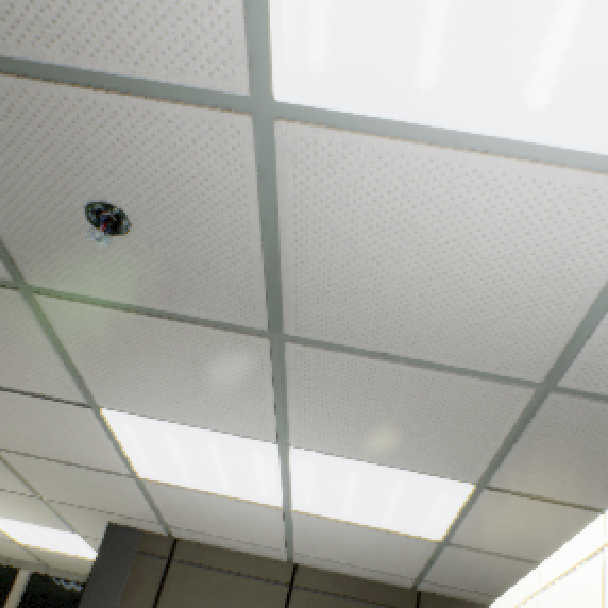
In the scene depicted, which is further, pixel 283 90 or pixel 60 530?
pixel 60 530

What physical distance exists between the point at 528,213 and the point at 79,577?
757 centimetres

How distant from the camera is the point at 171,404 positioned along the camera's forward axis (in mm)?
3256

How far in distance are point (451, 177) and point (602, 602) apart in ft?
7.36

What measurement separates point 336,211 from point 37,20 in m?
0.85

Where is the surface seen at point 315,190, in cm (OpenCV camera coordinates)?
(3, -29, 192)

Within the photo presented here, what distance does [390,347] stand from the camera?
2.44m

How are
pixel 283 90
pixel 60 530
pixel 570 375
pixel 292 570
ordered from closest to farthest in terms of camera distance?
pixel 283 90 → pixel 570 375 → pixel 292 570 → pixel 60 530

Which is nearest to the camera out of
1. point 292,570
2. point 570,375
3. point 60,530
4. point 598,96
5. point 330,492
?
point 598,96

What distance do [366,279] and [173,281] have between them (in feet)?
2.29

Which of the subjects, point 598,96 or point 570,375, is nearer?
point 598,96

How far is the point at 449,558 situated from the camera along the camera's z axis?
13.9 ft

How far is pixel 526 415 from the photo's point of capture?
2.63 m

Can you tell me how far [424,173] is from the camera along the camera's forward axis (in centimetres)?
178

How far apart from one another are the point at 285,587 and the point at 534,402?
10.9 ft

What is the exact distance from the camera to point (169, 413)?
11.0ft

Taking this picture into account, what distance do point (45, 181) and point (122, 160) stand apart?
1.01 ft

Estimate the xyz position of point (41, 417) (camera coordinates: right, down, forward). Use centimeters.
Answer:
(-146, 66, 378)

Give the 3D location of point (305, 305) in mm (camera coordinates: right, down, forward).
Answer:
(6, 19, 2350)

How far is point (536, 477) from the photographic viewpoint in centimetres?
301

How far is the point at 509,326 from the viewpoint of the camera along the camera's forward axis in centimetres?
219

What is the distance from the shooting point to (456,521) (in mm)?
3730

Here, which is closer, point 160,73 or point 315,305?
point 160,73
